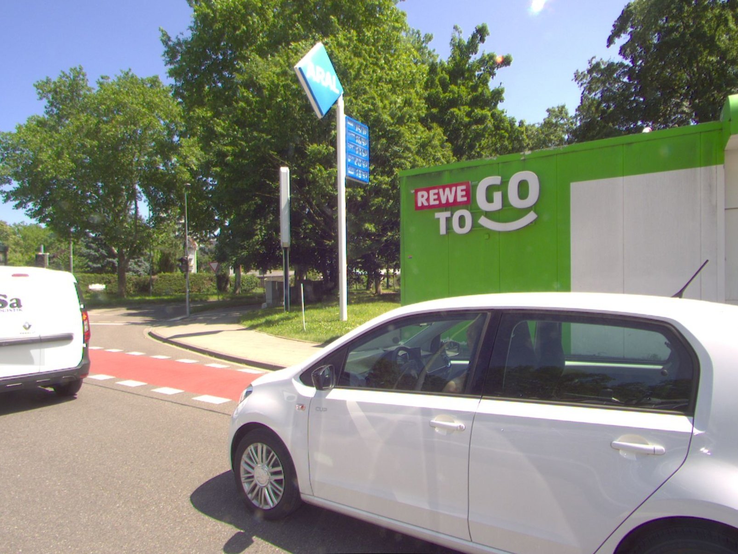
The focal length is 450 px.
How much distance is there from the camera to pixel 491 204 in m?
9.09

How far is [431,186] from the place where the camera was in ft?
32.5

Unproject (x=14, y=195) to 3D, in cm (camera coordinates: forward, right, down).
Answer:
(3919, -3016, -671)

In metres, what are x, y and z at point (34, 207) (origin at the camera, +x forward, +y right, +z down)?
(41.00, -29.82, -5.96)

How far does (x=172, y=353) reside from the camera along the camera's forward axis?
34.8 ft

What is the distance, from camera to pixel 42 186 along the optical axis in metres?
37.8

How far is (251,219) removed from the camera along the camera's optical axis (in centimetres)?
2232

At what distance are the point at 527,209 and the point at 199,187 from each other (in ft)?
140

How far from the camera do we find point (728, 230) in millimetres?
7176

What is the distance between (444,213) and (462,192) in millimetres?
556

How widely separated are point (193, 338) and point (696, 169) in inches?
478

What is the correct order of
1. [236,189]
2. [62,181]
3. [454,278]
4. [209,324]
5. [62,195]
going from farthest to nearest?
[62,181], [62,195], [236,189], [209,324], [454,278]

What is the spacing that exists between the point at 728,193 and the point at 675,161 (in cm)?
91

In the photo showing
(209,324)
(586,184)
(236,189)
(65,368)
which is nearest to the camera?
(65,368)

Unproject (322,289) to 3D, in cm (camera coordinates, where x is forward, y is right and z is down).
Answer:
(2982, -305, 76)

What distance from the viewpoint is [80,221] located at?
41357mm

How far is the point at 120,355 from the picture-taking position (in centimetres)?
1030

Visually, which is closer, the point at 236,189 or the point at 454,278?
the point at 454,278

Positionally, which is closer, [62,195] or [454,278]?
[454,278]

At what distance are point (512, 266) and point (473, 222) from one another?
117 centimetres

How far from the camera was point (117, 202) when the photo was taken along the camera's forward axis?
116 feet

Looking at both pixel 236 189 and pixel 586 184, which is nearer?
pixel 586 184

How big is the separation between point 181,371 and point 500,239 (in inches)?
259
